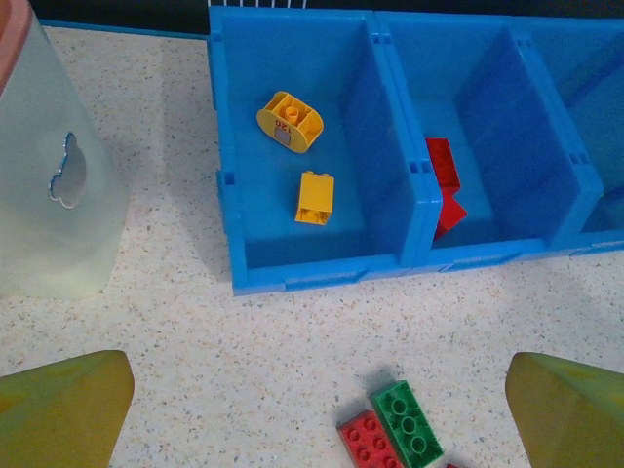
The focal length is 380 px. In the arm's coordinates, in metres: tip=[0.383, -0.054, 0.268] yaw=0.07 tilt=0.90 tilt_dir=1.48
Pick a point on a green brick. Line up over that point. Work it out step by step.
Green brick: pixel (416, 446)
Spot straight below the gripper: (261, 391)
Error right in the image ≈ 0.129 m
Error up in the image ≈ -0.041 m
Image right, in the arm's axes = (cos(yaw), sin(yaw)) = (cos(0.07), sin(0.07)) = (0.998, 0.070)
Image up, in the arm's axes = (-sin(yaw), cos(yaw)) = (-0.070, 0.998)
Move = error right × image right + error up × image up = 0.129 × (0.998, 0.070) + (-0.041) × (-0.070, 0.998) = (0.132, -0.032) m
Target = tip + move = (0.383, -0.054) + (0.132, -0.032) = (0.515, -0.086) m
Length of the move = √(0.132² + (-0.032)²) = 0.136 m
Already lined up (within 0.02 m)? 0.136 ≥ 0.02, so no
